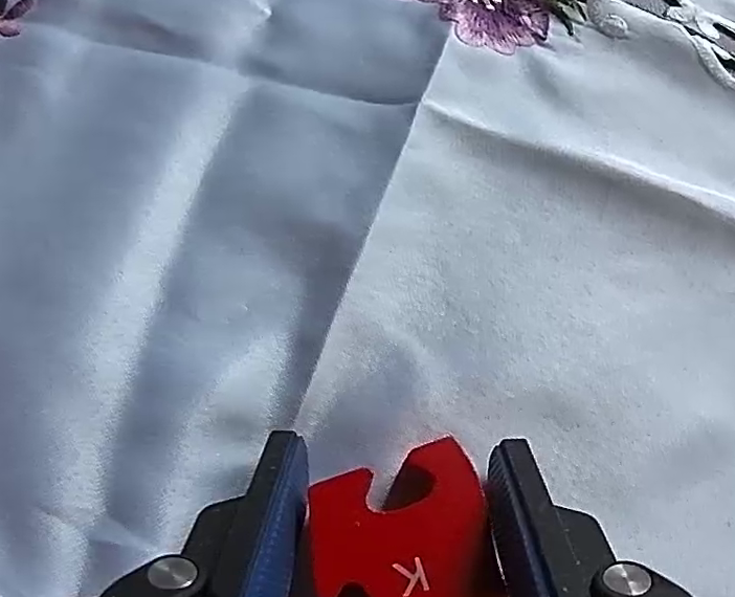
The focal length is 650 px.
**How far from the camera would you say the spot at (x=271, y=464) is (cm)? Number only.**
10.9

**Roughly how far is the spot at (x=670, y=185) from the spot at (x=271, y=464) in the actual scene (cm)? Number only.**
12.5

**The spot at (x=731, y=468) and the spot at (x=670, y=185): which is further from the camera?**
spot at (x=670, y=185)

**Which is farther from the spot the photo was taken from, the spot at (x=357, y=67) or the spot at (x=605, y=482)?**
spot at (x=357, y=67)

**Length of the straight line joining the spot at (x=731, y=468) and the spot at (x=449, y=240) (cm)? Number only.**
8.6

